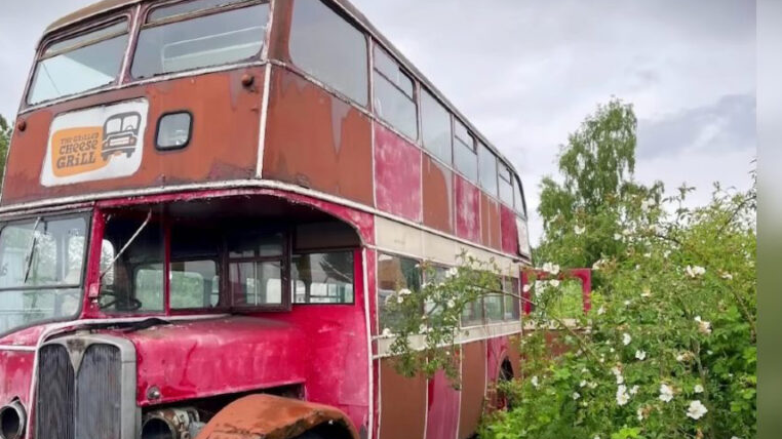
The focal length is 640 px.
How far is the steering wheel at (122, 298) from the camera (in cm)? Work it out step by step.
Edges: (98, 298), (140, 301)
Physical size ≈ 32.2 cm
Size in pixels = √((140 - 98)² + (301 - 298)²) = 42 px
Distance = focal length · physical size / size in pixels = 640 · 32.2 / 42 = 490.7 cm
